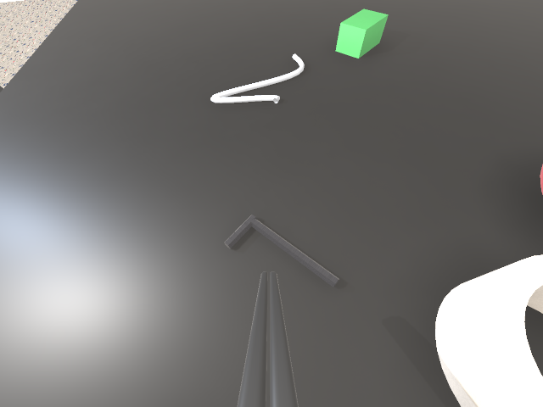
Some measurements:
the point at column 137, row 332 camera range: 153 mm
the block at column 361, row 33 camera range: 320 mm
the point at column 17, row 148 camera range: 258 mm
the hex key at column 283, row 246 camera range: 176 mm
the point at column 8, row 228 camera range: 201 mm
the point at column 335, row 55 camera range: 351 mm
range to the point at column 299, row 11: 453 mm
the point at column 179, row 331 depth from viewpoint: 153 mm
